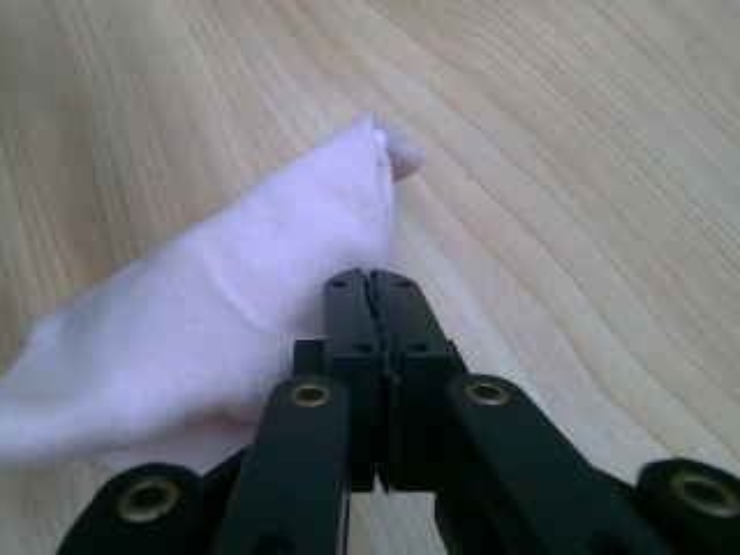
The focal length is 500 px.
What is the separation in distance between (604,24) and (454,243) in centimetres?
12.9

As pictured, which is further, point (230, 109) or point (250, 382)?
point (230, 109)

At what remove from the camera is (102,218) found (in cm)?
12.9

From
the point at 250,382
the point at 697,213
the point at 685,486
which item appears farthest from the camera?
the point at 697,213

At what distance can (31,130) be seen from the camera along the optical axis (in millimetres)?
137

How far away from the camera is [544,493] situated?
49 mm

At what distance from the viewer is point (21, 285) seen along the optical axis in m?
0.116

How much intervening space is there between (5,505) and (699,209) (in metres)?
0.204

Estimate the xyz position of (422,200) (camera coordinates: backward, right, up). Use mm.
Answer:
(-150, 15, 23)

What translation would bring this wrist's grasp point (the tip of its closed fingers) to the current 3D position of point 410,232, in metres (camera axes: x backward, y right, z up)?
(-0.032, 0.013, 0.021)

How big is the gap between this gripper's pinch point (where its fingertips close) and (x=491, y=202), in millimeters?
64

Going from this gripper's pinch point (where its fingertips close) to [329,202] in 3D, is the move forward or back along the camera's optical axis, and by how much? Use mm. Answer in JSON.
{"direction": "back", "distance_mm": 17}

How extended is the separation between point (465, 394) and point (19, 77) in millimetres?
165

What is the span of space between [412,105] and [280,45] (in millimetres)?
51

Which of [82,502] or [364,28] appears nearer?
[82,502]

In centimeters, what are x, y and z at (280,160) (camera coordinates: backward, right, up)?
(-14.8, -2.7, 3.5)

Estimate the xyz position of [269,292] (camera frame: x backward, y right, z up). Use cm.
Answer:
(-9.0, -1.8, -0.3)

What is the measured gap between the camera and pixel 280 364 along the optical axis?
3.34 inches

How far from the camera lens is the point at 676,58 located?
204 mm

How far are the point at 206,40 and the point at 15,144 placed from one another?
0.070 metres

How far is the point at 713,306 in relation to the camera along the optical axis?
0.496ft

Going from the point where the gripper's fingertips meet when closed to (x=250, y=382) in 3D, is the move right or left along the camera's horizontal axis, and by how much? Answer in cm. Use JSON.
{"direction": "left", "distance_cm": 1.7}

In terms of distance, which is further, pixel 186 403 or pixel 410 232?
pixel 410 232

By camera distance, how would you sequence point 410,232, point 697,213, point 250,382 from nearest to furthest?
point 250,382, point 410,232, point 697,213

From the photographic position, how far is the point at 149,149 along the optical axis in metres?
0.141

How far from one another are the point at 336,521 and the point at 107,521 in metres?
0.022

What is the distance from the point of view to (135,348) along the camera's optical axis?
0.076 meters
